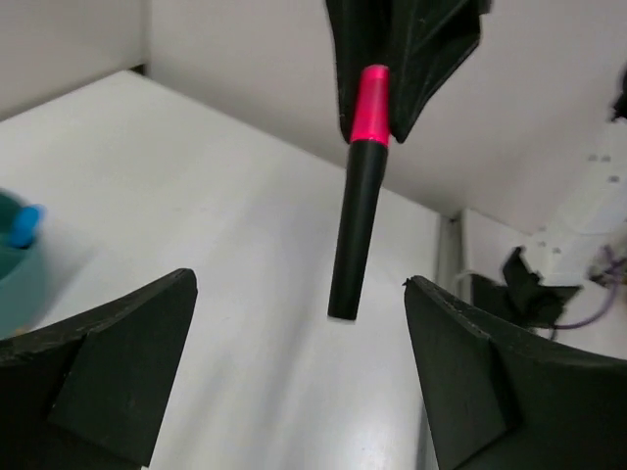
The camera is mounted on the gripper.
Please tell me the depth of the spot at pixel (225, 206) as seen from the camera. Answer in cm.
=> Somewhere near 58.5 centimeters.
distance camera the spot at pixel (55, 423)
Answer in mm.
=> 71 millimeters.
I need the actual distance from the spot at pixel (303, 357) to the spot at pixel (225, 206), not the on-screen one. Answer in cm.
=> It's about 26.2 centimeters.
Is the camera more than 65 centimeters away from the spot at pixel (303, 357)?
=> Nope.
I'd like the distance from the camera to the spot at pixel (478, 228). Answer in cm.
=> The depth is 75.0 centimeters.
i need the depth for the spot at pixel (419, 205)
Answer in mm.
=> It's 763 millimeters away.
